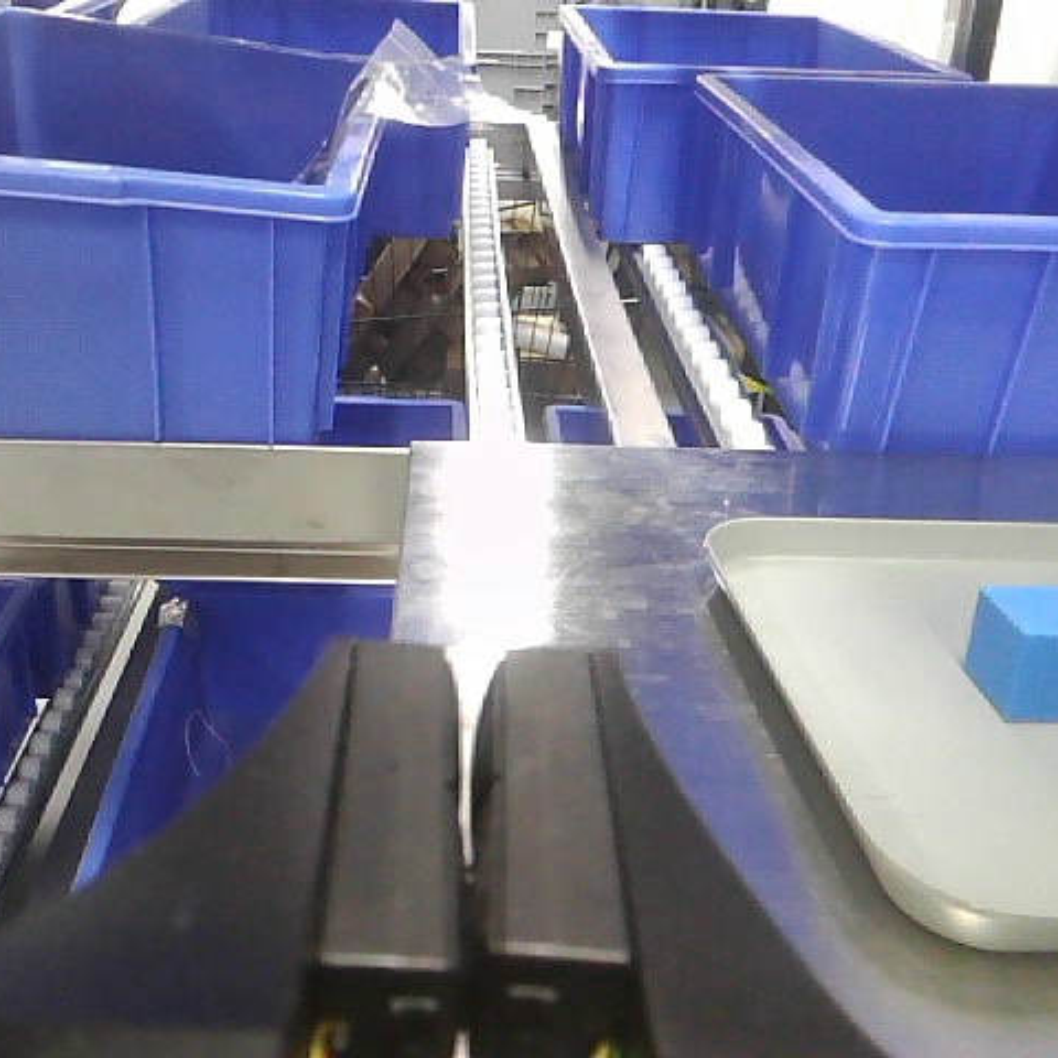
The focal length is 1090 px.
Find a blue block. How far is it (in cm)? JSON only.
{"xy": [1048, 649], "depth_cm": 36.7}
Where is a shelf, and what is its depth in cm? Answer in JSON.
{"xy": [91, 503], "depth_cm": 65.0}
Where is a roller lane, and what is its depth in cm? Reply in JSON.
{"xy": [490, 267], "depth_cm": 100.3}
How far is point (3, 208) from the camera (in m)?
0.556
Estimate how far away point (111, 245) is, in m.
0.569
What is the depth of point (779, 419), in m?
0.740
